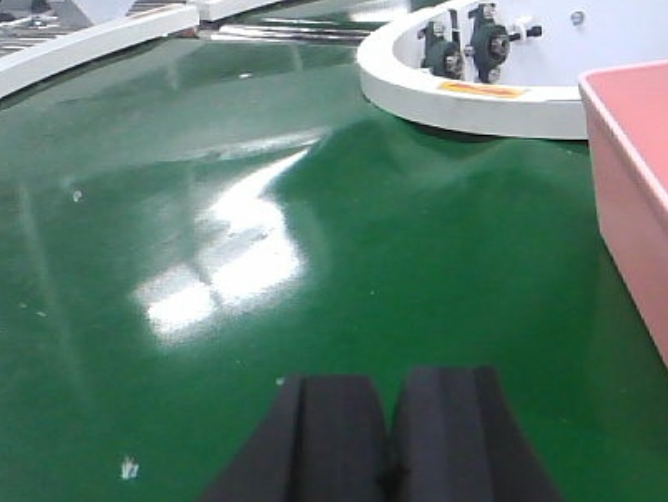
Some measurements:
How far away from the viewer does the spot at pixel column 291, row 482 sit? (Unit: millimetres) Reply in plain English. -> Its depth is about 96 millimetres.
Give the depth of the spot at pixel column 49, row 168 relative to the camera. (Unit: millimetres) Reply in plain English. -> The spot at pixel column 49, row 168 sits about 798 millimetres away.
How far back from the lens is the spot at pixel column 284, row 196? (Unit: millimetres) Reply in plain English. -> I'd say 639 millimetres.
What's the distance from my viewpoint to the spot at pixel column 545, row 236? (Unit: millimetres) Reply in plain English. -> 508 millimetres.
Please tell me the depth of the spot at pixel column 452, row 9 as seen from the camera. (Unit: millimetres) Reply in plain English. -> Close to 1020 millimetres.
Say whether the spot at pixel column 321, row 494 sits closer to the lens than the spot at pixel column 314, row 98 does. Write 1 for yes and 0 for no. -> 1
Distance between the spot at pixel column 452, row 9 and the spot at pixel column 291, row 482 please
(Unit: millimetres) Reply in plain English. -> approx 994 millimetres
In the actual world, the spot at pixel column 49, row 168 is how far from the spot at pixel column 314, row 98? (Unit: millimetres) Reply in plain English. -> Around 272 millimetres, point to point.
